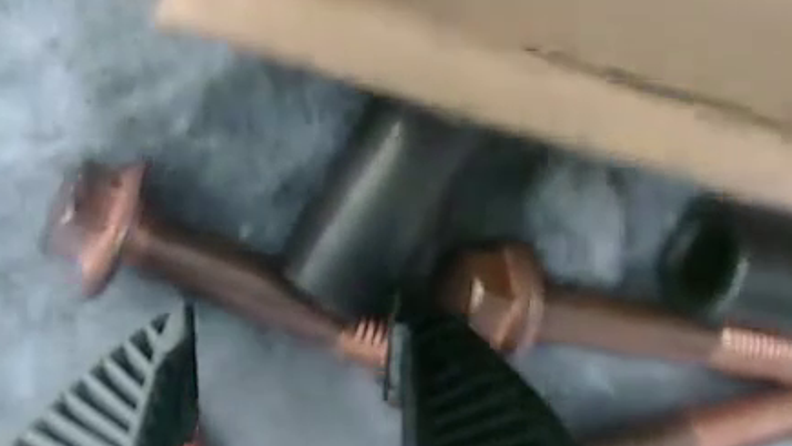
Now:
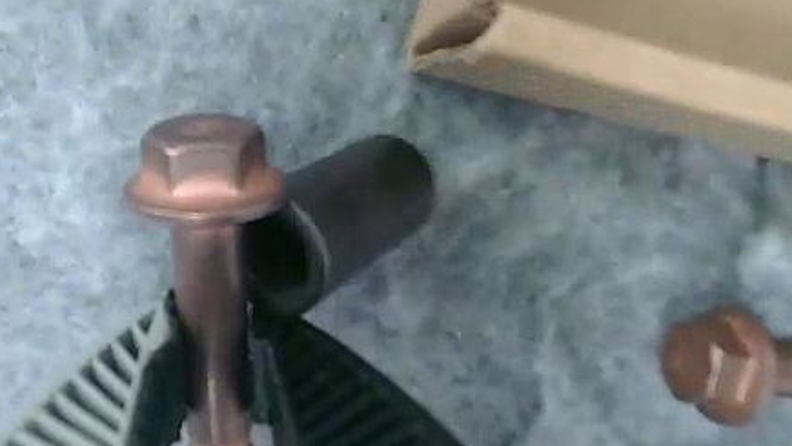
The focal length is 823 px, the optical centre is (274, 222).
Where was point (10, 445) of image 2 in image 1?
on the gripper
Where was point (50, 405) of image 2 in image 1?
on the gripper
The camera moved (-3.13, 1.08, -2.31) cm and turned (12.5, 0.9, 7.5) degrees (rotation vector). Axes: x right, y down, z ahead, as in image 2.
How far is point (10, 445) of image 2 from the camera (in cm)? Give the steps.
In image 1: it moves with the camera, so can't triangulate
Depth ~ 9.2 cm
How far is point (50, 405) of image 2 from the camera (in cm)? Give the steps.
In image 1: it moves with the camera, so can't triangulate
Depth ~ 9.7 cm
